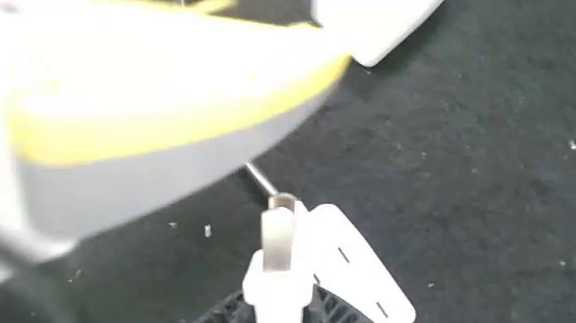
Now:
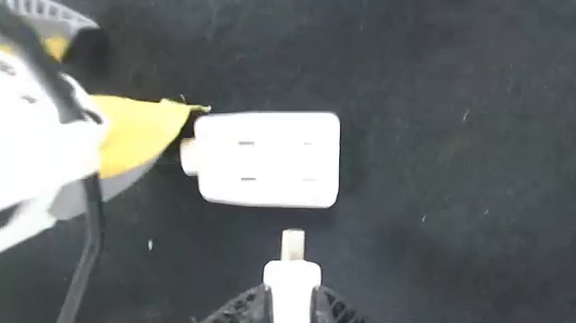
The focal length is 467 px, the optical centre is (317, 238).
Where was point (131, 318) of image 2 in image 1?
out of view
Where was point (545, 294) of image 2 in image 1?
out of view
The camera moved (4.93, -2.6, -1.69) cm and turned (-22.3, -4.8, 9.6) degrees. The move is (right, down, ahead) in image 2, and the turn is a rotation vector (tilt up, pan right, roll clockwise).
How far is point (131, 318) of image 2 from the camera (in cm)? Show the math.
In image 1: out of view, so can't triangulate
Estimated depth ≈ 19.4 cm
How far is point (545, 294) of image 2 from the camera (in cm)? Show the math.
In image 1: out of view, so can't triangulate
Estimated depth ≈ 19.0 cm
